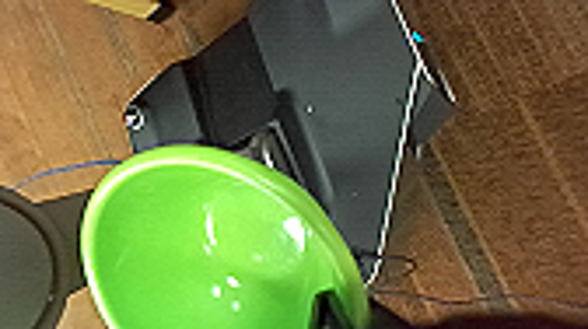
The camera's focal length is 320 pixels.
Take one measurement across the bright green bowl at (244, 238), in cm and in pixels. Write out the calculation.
Physical span ≈ 12.6 cm
Edges: (82, 238), (341, 238)
Apparent span = 341 − 82 = 259 px
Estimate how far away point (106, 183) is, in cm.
14.7
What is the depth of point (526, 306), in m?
0.692
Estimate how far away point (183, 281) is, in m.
0.173
